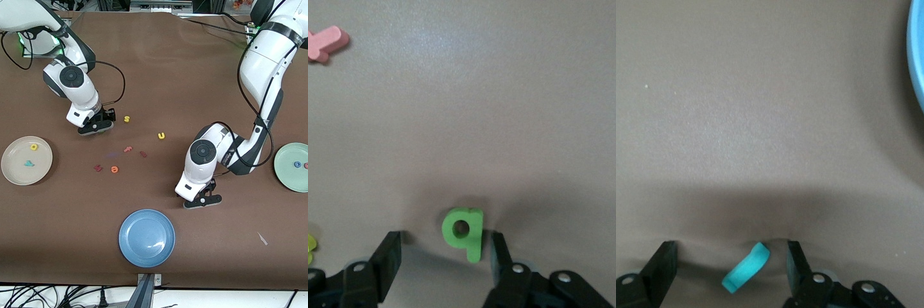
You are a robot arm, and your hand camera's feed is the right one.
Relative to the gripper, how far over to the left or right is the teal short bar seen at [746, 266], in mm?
11 to the right
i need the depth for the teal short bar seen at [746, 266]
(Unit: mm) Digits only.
141
